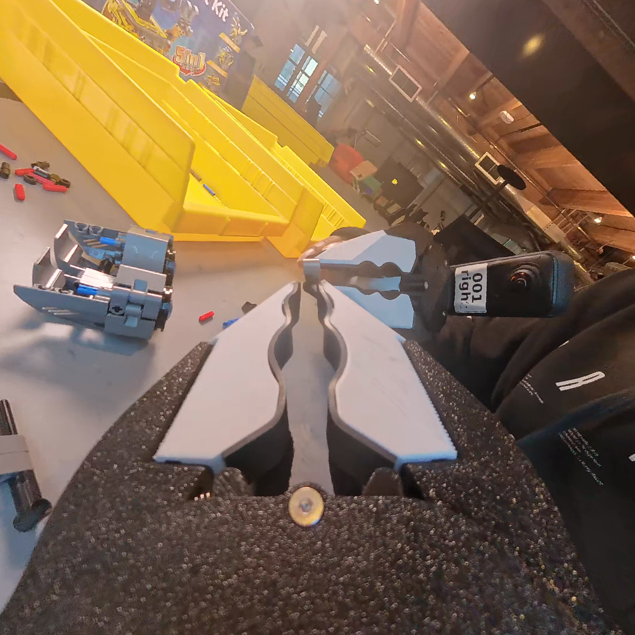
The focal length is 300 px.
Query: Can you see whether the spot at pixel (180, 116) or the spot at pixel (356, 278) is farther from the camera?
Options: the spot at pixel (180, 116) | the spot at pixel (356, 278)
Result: the spot at pixel (180, 116)
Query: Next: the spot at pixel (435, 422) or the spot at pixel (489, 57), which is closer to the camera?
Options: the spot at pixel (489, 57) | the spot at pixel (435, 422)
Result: the spot at pixel (435, 422)
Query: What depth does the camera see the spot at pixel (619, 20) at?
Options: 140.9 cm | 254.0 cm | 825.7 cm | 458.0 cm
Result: 254.0 cm
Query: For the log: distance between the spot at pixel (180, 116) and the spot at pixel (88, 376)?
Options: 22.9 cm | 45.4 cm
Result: 45.4 cm
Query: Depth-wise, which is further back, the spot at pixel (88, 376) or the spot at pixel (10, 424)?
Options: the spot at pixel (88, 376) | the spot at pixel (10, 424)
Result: the spot at pixel (88, 376)
